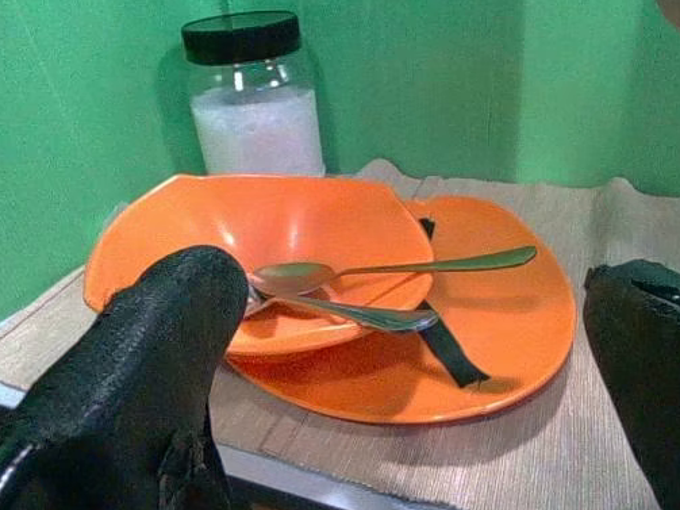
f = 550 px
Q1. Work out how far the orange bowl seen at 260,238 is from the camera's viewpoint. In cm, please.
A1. 36.8

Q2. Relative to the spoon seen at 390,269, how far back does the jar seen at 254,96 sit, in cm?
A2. 13.2

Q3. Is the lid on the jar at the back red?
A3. No, the lid is black.

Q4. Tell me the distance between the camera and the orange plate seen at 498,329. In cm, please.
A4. 30.2

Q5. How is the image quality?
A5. Somewhat grainy, but well enough lit.

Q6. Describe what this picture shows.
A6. Two black gripper fingers frame an orange bowl holding metal utensils, tilted on an orange plate, with a lidded clear jar behind it against a green backdrop.

